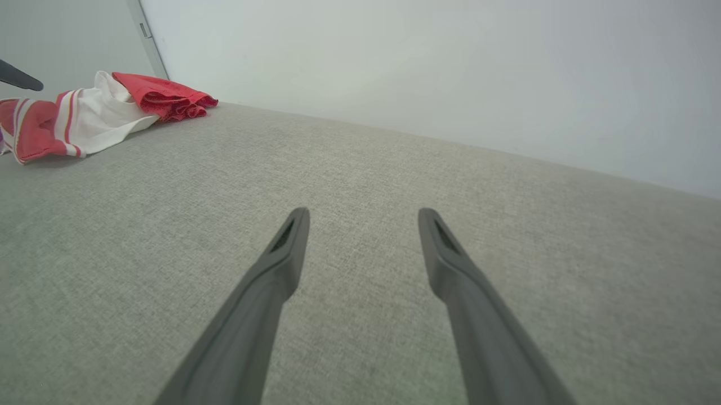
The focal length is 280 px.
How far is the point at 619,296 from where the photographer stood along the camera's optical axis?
13.6 cm

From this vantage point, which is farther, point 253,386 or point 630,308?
point 630,308

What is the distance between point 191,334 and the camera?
0.411 feet

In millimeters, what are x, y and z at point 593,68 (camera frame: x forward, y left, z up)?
(351, -310, 174)

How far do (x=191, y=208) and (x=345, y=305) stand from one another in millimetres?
141

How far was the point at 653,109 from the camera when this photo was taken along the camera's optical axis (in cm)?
34.0

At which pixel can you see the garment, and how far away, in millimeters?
(84, 118), 319 millimeters

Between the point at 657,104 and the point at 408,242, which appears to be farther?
the point at 657,104

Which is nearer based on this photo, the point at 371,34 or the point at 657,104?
the point at 657,104

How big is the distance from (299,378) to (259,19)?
0.644 metres

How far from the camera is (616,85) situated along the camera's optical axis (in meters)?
0.347

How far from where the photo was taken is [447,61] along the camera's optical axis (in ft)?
1.409

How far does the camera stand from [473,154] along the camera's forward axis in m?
0.286

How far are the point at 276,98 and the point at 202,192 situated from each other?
474mm

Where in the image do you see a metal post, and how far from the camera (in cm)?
(147, 37), 71.3 cm

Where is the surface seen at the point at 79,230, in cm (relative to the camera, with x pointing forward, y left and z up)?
(18.5, 19.7, -2.2)

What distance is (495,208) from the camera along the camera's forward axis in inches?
7.76

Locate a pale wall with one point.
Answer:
(423, 73)

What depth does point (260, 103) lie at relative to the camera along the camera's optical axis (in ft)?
2.169

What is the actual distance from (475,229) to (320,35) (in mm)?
484
